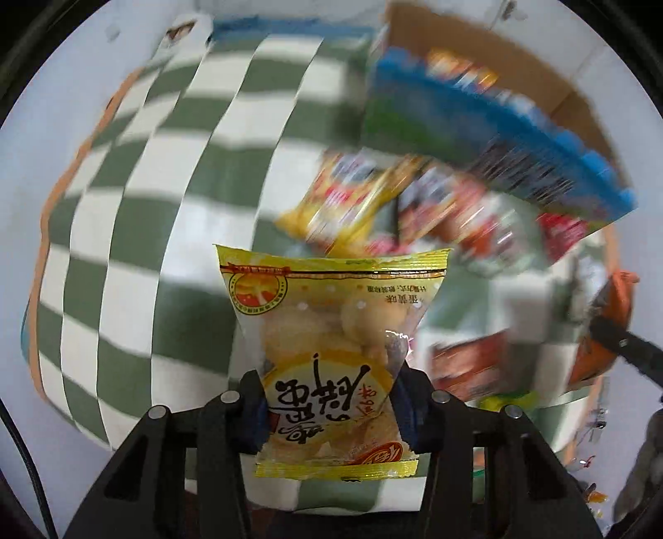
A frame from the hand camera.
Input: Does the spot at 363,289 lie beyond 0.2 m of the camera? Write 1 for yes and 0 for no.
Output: 0
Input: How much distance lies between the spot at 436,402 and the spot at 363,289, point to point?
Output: 0.045 m.
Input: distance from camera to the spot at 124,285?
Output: 0.180 m.
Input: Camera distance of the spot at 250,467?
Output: 0.167 m.
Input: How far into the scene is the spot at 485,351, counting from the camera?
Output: 0.195 m.
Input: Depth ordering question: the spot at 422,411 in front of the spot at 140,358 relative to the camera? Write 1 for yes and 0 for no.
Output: 1
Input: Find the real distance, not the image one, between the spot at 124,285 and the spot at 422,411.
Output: 0.258 m.
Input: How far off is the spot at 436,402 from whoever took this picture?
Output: 0.072 m.
